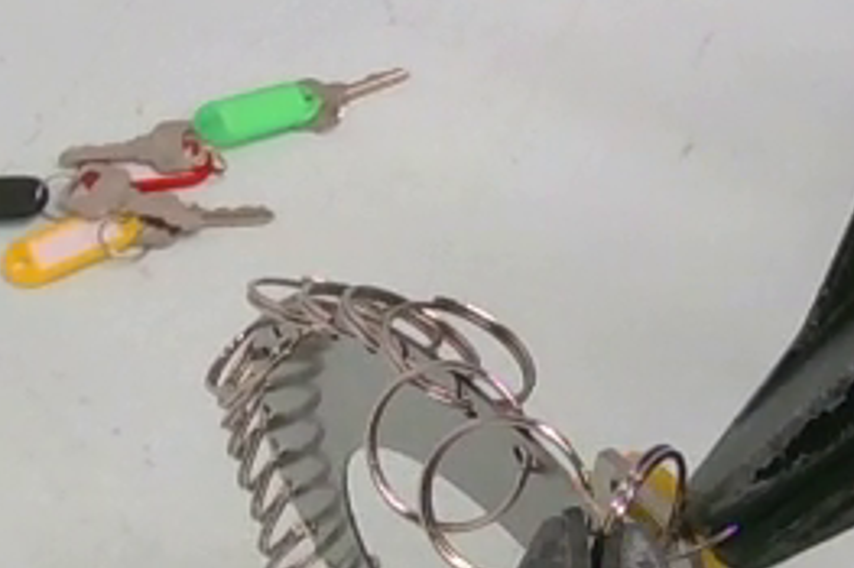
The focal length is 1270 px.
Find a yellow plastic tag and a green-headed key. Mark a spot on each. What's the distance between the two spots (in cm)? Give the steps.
Yellow plastic tag: at (60, 248), depth ~ 44.8 cm
Green-headed key: at (284, 108), depth ~ 48.9 cm
Offset across the image ~ 9.1 cm
Depth offset = 48.9 - 44.8 = 4.1 cm
Total distance = sqrt(offset across the image**2 + depth offset**2) = sqrt(9.1**2 + 4.1**2) = 10.0 cm
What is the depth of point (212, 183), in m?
0.474
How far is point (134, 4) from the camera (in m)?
0.517
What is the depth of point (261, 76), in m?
0.505
